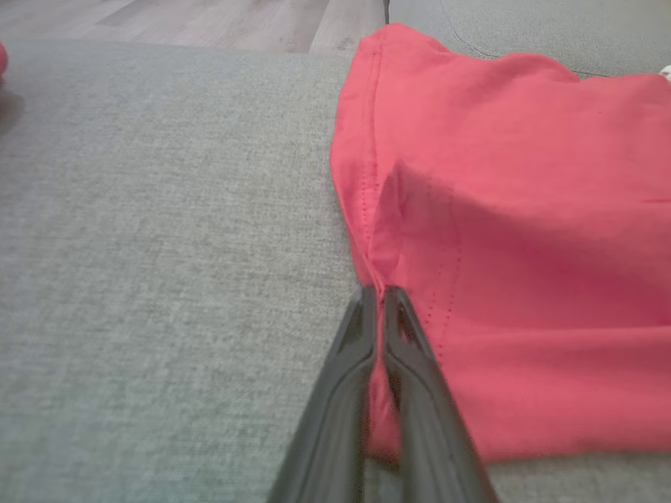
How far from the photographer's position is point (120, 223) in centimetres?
11.6

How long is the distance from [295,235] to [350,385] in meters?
0.054

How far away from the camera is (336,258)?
4.19 inches

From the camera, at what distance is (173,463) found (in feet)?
0.236

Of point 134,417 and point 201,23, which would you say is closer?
point 134,417

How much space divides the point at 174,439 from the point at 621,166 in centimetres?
18.6

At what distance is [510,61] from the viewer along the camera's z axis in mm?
212

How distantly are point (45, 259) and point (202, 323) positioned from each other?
0.052m

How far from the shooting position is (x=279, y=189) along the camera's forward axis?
12.8 cm

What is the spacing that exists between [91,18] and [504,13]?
1.347 meters

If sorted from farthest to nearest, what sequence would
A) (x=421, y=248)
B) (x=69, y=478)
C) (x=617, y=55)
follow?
(x=617, y=55)
(x=421, y=248)
(x=69, y=478)

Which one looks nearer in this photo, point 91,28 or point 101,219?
point 101,219

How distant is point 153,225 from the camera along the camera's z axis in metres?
0.115

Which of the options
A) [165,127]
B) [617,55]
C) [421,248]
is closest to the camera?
[421,248]

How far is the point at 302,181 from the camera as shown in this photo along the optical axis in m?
0.131

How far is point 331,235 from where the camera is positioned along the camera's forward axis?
113 millimetres

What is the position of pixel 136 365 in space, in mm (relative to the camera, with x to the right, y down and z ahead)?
(-45, 26, 85)

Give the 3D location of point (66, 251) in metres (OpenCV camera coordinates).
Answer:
(-0.075, 0.000, 0.109)

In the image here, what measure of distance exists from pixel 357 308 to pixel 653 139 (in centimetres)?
17.8

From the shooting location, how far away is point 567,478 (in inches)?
2.91

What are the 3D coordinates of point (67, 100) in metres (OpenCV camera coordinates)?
(-0.117, -0.066, 0.171)

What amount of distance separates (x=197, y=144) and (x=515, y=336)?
5.15 inches

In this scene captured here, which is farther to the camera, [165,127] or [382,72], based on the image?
[382,72]
